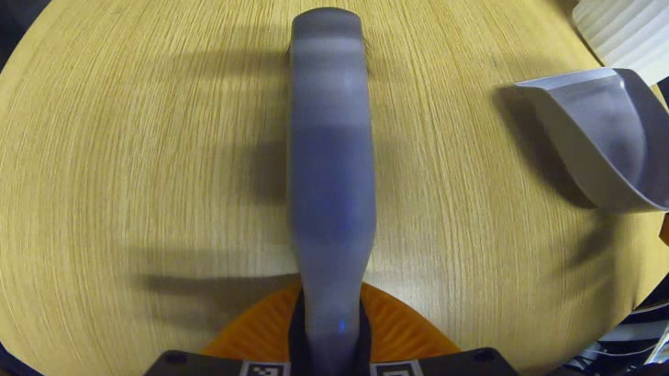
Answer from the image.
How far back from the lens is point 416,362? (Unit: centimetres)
7 centimetres.
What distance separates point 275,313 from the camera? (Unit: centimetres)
Maybe 10 centimetres.
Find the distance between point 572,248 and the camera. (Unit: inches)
Roughly 7 inches.
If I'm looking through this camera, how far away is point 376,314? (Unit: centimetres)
Close to 10 centimetres.
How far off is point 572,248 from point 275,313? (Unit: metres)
0.22 metres
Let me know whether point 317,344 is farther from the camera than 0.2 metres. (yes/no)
No.
